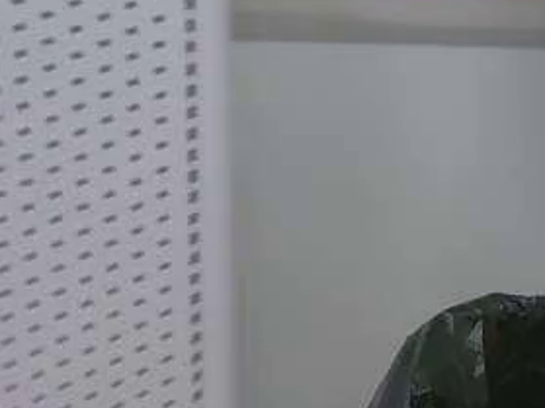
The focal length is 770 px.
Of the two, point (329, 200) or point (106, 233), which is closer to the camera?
point (106, 233)

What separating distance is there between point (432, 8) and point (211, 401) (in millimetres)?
706

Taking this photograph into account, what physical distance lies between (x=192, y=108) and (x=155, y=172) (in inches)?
1.95

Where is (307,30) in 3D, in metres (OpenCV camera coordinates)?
(0.049, -0.230, 1.053)

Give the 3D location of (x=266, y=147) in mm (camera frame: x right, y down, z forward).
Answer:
(-6, -74, 1061)

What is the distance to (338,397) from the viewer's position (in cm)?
109.7

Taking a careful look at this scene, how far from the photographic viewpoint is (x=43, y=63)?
20.30 inches

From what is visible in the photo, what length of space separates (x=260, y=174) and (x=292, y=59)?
15.9 centimetres

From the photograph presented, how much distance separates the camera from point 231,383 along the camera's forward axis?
563 mm

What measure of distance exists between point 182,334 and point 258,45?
59.4cm

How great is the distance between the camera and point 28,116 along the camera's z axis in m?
0.517

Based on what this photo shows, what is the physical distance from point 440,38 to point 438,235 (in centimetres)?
27.3

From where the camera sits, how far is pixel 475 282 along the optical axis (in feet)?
3.595

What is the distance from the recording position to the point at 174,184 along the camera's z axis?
1.738ft

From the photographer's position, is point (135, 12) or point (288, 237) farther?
point (288, 237)

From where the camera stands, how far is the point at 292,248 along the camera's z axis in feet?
3.527

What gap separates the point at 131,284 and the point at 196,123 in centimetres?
11.7

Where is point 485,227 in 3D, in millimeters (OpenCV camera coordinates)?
(307, 34, 1093)

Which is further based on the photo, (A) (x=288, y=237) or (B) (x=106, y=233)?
(A) (x=288, y=237)

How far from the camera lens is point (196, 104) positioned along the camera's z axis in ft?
1.741

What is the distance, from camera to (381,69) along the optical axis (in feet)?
3.491
